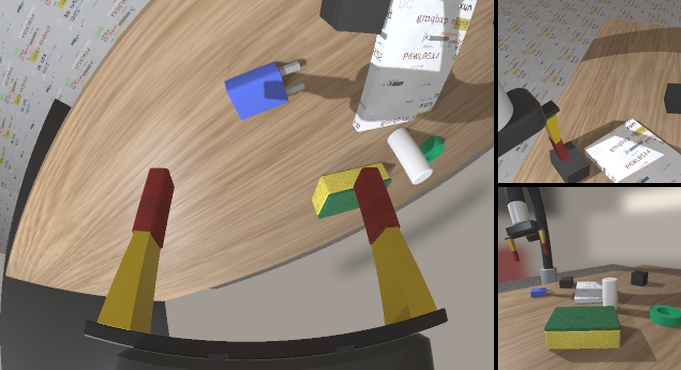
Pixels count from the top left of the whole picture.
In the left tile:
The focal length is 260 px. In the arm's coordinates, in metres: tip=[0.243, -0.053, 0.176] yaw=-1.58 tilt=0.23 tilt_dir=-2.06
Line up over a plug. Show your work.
Plug: at (261, 89)
Going straight down, the gripper lands at: (228, 56)
Gap right in the image ≈ 0.023 m
Gap up in the image ≈ -0.024 m
Image right, in the arm's axes = (cos(yaw), sin(yaw)) = (cos(-1.58), sin(-1.58)) = (-0.009, -1.000)
Image up, in the arm's axes = (-sin(yaw), cos(yaw)) = (1.000, -0.009)
Move = gap right * image right + gap up * image up = 0.023 * (-0.009, -1.000) + (-0.024) * (1.000, -0.009) = (-0.024, -0.023) m
Goal = tip + move = (0.243, -0.053) + (-0.024, -0.023) = (0.219, -0.076) m
Distance to move = sqrt((-0.024)^2 + (-0.023)^2) = 0.033 m
Lined up to begin with (within 0.02 m)? 0.033 >= 0.02, so no
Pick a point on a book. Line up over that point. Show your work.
Book: at (413, 52)
Going straight down, the gripper lands at: (228, 56)
Gap right in the image ≈ 0.178 m
Gap up in the image ≈ 0.006 m
Image right, in the arm's axes = (cos(yaw), sin(yaw)) = (cos(-1.58), sin(-1.58)) = (-0.009, -1.000)
Image up, in the arm's axes = (-sin(yaw), cos(yaw)) = (1.000, -0.009)
Move = gap right * image right + gap up * image up = 0.178 * (-0.009, -1.000) + 0.006 * (1.000, -0.009) = (0.004, -0.178) m
Goal = tip + move = (0.243, -0.053) + (0.004, -0.178) = (0.247, -0.231) m
Distance to move = sqrt(0.004^2 + (-0.178)^2) = 0.178 m
Lined up to begin with (within 0.02 m)? 0.178 >= 0.02, so no
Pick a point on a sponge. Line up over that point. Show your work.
Sponge: at (341, 191)
Going straight down, the gripper lands at: (228, 56)
Gap right in the image ≈ 0.147 m
Gap up in the image ≈ -0.204 m
Image right, in the arm's axes = (cos(yaw), sin(yaw)) = (cos(-1.58), sin(-1.58)) = (-0.009, -1.000)
Image up, in the arm's axes = (-sin(yaw), cos(yaw)) = (1.000, -0.009)
Move = gap right * image right + gap up * image up = 0.147 * (-0.009, -1.000) + (-0.204) * (1.000, -0.009) = (-0.205, -0.145) m
Goal = tip + move = (0.243, -0.053) + (-0.205, -0.145) = (0.038, -0.198) m
Distance to move = sqrt((-0.205)^2 + (-0.145)^2) = 0.251 m
Lined up to begin with (within 0.02 m)? 0.251 >= 0.02, so no
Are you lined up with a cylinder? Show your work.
Cylinder: at (409, 155)
Going straight down, the gripper lands at: (228, 56)
Gap right in the image ≈ 0.225 m
Gap up in the image ≈ -0.127 m
Image right, in the arm's axes = (cos(yaw), sin(yaw)) = (cos(-1.58), sin(-1.58)) = (-0.009, -1.000)
Image up, in the arm's axes = (-sin(yaw), cos(yaw)) = (1.000, -0.009)
Move = gap right * image right + gap up * image up = 0.225 * (-0.009, -1.000) + (-0.127) * (1.000, -0.009) = (-0.129, -0.224) m
Goal = tip + move = (0.243, -0.053) + (-0.129, -0.224) = (0.114, -0.277) m
Distance to move = sqrt((-0.129)^2 + (-0.224)^2) = 0.258 m
Lined up (within 0.02 m)? 0.258 >= 0.02, so no
